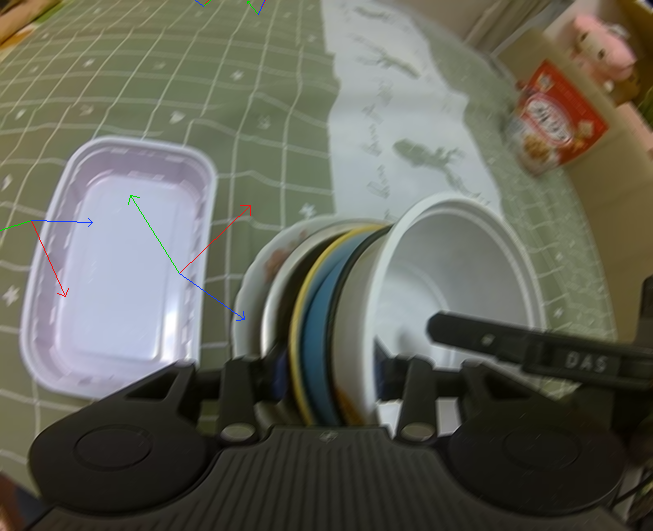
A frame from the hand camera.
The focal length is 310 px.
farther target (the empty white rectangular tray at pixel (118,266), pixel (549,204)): pixel (549,204)
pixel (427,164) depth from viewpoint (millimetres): 373
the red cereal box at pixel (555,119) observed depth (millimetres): 491
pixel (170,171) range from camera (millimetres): 202
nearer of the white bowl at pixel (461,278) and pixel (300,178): white bowl at pixel (461,278)
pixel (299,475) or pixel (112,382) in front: pixel (299,475)
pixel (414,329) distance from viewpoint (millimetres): 182
